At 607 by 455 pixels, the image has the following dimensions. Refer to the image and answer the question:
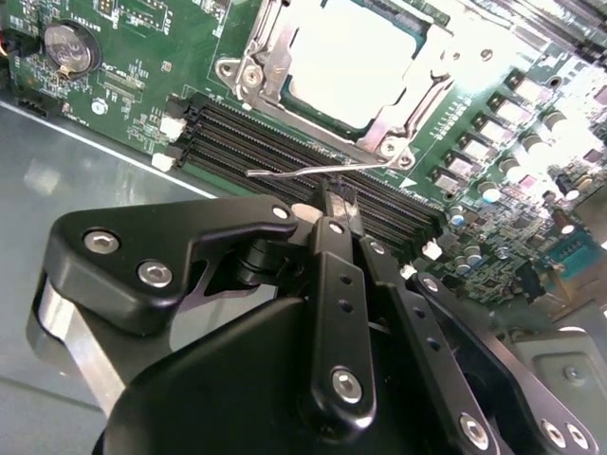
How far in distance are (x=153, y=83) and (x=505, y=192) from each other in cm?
18.1

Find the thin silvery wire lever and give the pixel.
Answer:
(284, 174)

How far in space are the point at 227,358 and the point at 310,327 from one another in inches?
0.73

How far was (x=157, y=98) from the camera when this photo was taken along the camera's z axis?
17.9 centimetres

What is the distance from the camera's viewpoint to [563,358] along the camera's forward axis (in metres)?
0.17

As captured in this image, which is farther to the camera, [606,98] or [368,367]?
[606,98]

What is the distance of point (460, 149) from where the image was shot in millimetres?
174

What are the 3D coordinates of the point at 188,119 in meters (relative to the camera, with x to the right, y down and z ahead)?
(-0.052, -0.048, 0.172)

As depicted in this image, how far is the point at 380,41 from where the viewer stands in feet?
0.48

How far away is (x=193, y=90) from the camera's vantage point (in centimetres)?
17.5

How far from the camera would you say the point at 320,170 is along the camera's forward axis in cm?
18.9

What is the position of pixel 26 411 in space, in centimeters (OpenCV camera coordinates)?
(-7.9, 5.4, 10.7)

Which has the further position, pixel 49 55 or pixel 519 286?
pixel 519 286

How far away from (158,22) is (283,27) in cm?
5.5

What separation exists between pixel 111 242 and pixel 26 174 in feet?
0.40

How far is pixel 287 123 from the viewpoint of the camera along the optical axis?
0.18 m

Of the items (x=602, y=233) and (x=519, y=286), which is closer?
(x=602, y=233)

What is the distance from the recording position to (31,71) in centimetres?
17.9
